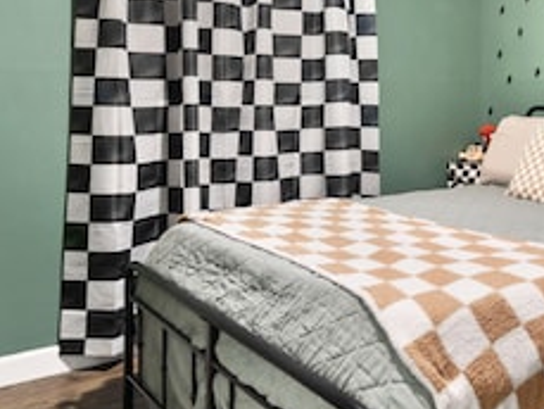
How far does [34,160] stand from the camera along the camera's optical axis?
3.12 meters

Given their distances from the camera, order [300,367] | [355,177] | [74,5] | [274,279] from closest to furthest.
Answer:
[300,367] < [274,279] < [74,5] < [355,177]

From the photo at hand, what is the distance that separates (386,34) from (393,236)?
191 centimetres

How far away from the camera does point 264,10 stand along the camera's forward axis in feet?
11.0

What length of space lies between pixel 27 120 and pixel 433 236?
1767 mm

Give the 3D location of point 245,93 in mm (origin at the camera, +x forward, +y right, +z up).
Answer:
(3341, -106, 523)

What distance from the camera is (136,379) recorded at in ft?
8.63

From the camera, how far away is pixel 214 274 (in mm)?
2138

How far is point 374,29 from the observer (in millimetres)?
3561

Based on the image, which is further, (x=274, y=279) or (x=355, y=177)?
(x=355, y=177)

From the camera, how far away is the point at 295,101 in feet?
11.4

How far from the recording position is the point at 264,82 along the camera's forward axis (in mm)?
3380

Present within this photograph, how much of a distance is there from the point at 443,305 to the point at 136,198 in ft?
6.16

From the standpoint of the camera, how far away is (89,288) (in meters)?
3.14

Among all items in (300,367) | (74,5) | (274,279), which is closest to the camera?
(300,367)

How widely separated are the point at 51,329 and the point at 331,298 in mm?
1900

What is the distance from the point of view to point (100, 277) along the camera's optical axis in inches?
123

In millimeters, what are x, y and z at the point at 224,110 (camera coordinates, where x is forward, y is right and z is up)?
(3286, -196, 436)

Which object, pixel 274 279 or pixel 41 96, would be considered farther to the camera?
pixel 41 96

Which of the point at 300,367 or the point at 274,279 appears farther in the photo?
the point at 274,279

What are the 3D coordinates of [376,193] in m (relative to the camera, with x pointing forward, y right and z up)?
(3.71, 0.56, 0.06)

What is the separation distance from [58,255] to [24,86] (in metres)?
0.70

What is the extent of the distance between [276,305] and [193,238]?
0.58 meters
